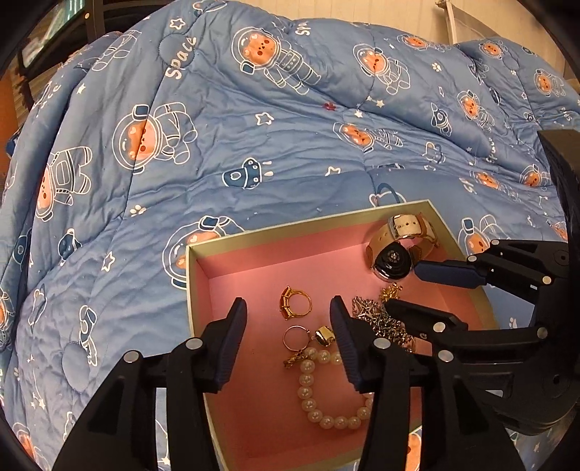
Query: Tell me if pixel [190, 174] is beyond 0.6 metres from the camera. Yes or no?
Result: No
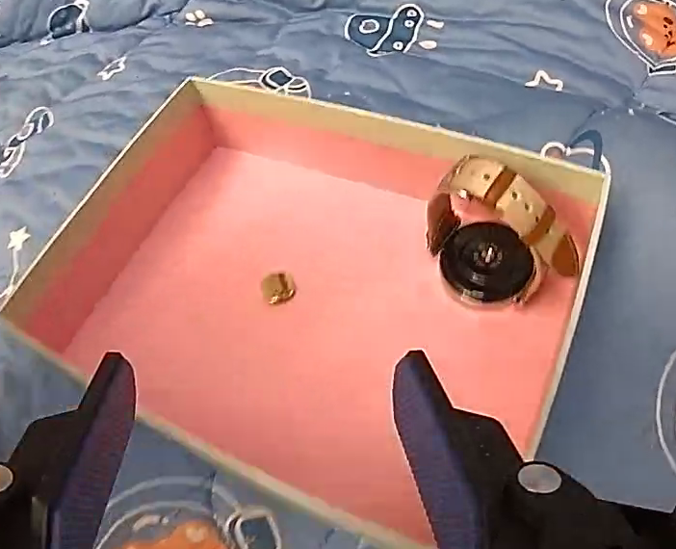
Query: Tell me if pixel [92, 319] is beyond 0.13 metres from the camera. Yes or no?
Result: Yes
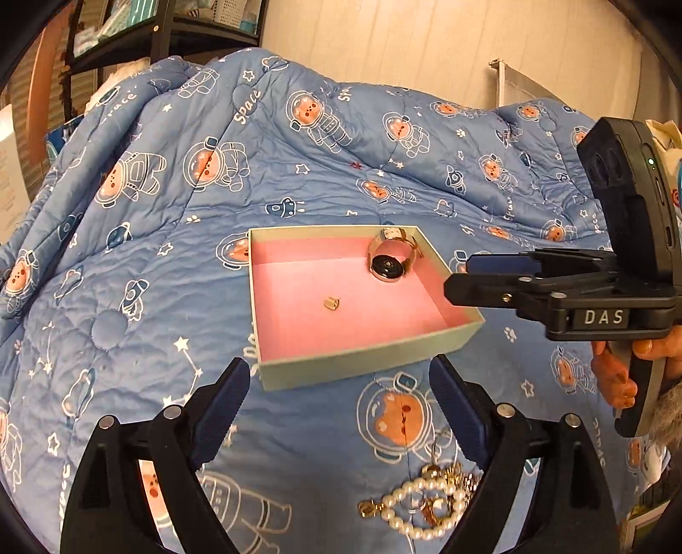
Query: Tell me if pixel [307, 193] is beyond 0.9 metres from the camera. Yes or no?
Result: No
